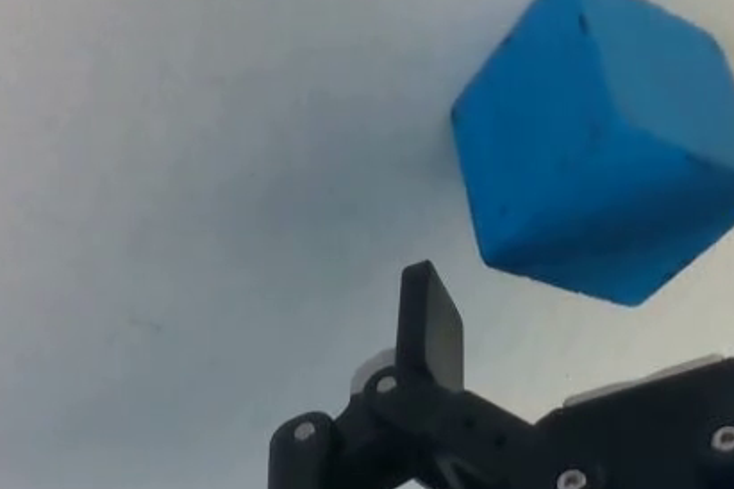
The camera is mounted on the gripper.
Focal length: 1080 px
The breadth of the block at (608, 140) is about 6.7 centimetres.
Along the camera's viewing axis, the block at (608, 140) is 21.5 centimetres out.
